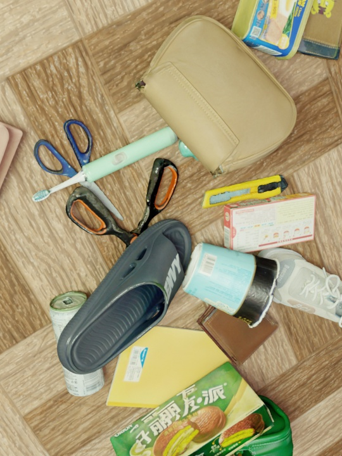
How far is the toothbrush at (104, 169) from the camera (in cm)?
79.2
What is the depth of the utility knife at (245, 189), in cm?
90.0
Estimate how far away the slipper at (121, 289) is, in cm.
81.4
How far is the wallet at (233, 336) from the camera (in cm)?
94.8
